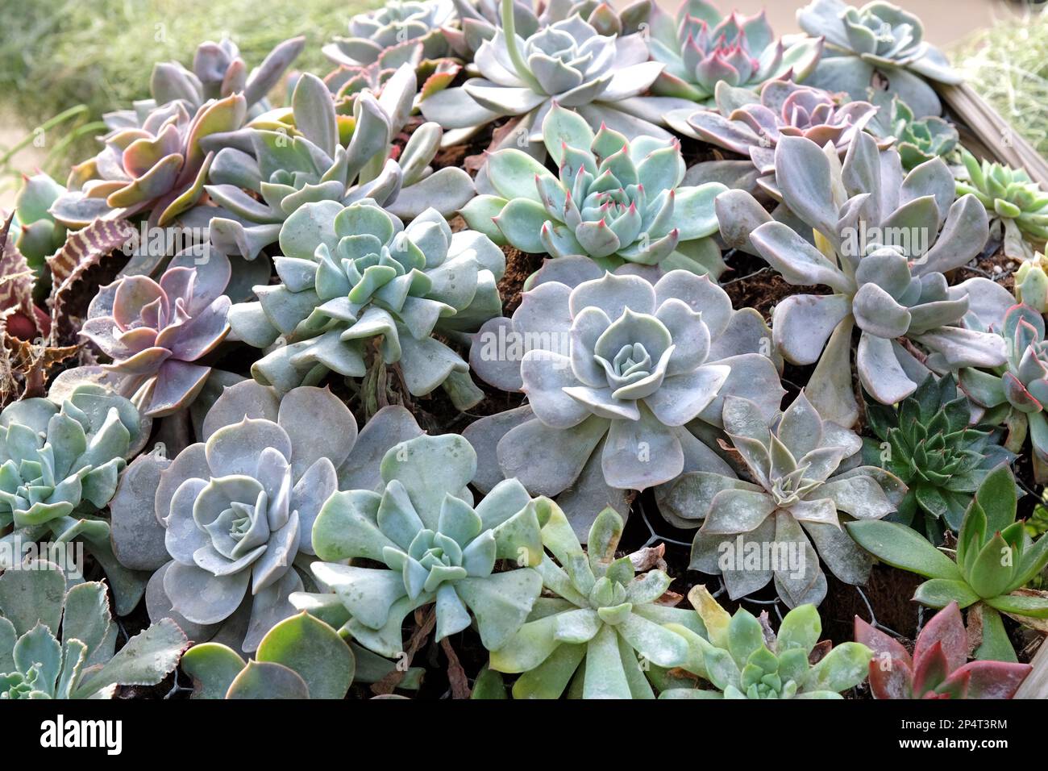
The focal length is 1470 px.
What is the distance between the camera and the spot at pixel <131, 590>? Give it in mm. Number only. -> 668
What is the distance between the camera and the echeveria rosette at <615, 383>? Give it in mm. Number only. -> 641
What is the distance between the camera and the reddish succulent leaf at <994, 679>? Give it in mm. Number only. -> 606
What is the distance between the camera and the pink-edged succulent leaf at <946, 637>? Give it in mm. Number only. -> 624
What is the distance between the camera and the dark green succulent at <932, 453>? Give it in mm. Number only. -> 682
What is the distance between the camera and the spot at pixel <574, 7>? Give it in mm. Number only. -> 886
